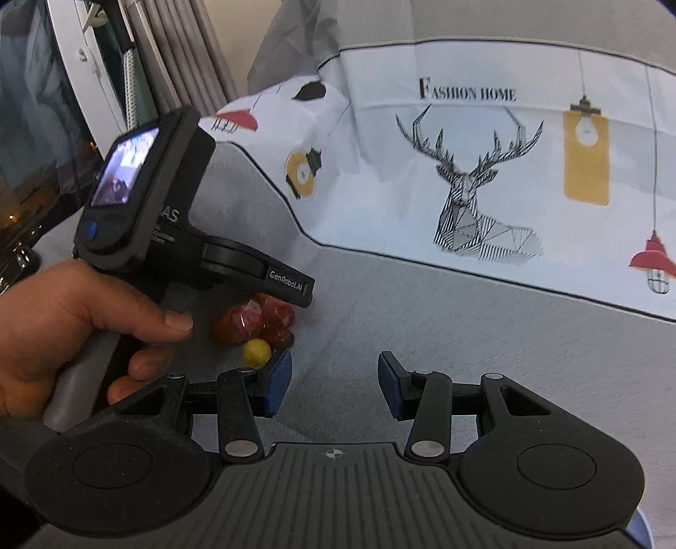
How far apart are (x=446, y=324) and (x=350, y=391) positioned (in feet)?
0.33

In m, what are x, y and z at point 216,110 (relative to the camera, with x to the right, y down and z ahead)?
(-0.331, -0.473, 0.728)

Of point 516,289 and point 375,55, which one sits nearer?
point 516,289

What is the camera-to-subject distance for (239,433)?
0.203 ft

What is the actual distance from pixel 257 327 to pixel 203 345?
0.07 meters

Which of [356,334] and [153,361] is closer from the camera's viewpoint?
[153,361]

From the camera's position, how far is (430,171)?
37.6 centimetres

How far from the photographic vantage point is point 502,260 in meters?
0.29

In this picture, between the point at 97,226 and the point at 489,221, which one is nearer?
the point at 97,226

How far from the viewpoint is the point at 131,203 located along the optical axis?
11.0 centimetres

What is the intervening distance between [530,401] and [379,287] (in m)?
0.24

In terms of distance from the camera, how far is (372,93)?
37.6 cm

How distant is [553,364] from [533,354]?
2.0cm

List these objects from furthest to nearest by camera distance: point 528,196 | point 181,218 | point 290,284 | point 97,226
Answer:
point 528,196, point 290,284, point 181,218, point 97,226

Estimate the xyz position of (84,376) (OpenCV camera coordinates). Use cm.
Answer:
(-13.7, 5.1, 12.5)

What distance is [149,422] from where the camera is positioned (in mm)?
59

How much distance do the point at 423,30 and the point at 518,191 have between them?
24.4 centimetres

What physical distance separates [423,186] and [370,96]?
0.15 meters

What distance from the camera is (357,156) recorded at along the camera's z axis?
0.43 m

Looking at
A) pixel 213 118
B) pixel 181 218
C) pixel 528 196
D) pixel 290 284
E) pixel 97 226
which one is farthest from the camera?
pixel 213 118

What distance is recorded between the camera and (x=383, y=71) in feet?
1.16

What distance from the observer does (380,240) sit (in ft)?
1.19

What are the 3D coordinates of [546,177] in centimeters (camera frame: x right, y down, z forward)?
(24.1, -12.2, 29.0)
